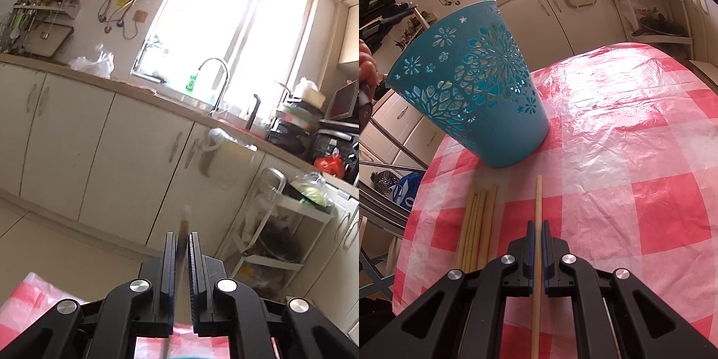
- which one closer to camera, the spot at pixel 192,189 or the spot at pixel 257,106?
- The spot at pixel 192,189.
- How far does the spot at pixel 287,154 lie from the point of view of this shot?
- Depth: 106.5 centimetres.
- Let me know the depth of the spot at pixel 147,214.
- The depth is 111.2 centimetres.
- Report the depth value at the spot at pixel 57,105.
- Roughly 93.4 centimetres.
